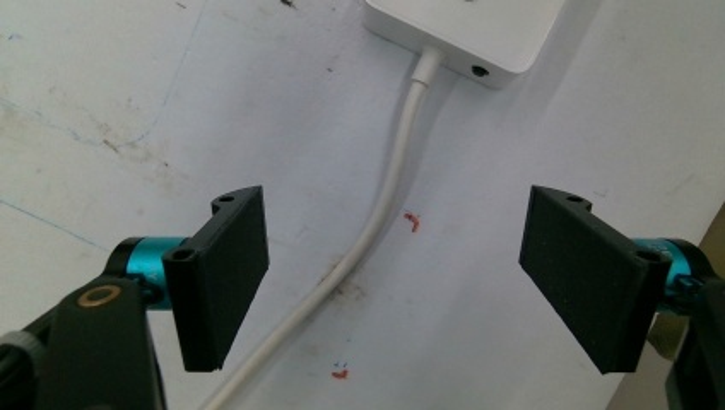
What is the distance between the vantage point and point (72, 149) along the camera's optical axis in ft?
0.682

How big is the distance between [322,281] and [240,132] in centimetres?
9.4

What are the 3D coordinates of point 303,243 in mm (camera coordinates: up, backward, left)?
(-21, -207, 33)

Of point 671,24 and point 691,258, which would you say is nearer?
point 691,258

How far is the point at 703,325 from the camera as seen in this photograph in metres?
0.064

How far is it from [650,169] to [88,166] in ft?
1.016

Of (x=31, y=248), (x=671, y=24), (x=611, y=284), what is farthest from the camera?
(x=31, y=248)

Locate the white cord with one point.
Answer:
[383,205]

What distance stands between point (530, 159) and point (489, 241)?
0.049m

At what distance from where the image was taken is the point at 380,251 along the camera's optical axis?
206mm

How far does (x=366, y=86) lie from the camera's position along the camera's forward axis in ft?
0.652

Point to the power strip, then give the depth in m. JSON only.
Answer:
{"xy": [479, 33], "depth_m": 0.167}

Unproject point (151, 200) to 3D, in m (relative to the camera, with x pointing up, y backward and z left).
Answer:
(0.002, -0.208, 0.119)

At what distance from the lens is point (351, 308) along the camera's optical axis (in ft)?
0.684

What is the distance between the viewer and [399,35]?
0.183m

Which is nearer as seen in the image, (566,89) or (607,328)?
(607,328)

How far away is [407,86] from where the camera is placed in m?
0.198

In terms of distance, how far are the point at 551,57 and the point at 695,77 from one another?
2.96 inches

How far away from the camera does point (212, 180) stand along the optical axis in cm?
20.6
